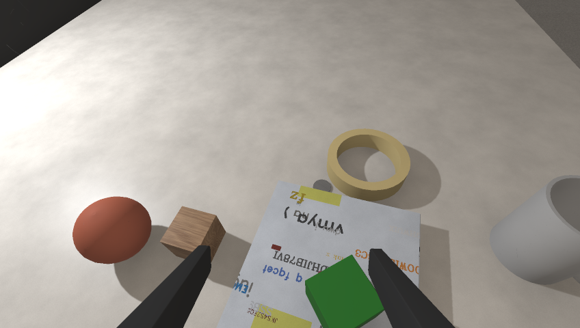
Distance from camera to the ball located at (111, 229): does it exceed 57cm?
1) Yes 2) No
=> 2) No
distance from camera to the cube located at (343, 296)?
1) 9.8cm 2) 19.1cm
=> 2) 19.1cm
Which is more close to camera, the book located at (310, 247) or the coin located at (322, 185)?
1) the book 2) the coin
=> 1) the book
